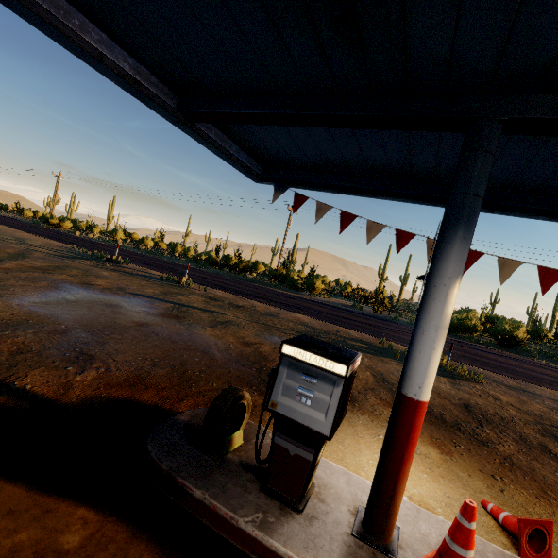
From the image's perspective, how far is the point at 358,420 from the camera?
5.35 meters

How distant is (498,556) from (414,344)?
7.59 ft

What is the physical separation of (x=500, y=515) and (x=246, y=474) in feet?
10.0

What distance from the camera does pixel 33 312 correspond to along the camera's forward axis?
7.18 m

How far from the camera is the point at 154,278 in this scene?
1602 centimetres

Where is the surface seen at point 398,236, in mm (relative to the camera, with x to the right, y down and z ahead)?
(2004, -704, 4999)

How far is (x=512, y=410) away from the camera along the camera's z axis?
7.62 metres

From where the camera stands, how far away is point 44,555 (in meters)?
2.24

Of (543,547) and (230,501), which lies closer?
(230,501)

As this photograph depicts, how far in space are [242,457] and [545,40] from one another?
449 centimetres

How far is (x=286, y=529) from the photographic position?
8.81 ft

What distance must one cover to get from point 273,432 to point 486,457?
173 inches

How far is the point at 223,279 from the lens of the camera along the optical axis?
23771mm

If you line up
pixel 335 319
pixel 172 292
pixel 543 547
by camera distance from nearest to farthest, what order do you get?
1. pixel 543 547
2. pixel 172 292
3. pixel 335 319

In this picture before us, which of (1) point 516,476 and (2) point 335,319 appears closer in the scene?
(1) point 516,476

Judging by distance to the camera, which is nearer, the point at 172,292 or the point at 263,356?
the point at 263,356

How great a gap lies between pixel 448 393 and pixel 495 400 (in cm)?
150

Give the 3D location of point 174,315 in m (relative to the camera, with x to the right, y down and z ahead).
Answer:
(-3.32, 1.18, 9.66)

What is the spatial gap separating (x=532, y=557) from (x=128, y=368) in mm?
5992

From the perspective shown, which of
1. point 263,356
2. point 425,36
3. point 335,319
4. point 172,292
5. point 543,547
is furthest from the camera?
point 335,319

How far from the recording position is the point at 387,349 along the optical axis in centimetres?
1127

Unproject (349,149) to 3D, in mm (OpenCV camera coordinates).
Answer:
(1031, -1872, 4352)

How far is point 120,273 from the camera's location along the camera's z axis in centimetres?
1523
